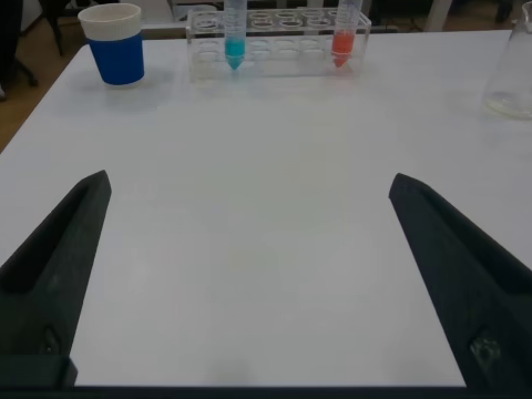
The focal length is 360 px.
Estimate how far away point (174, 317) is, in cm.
24.4
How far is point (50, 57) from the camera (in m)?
2.449
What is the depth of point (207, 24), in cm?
49.5
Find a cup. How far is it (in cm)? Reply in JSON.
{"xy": [111, 21], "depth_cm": 41.5}
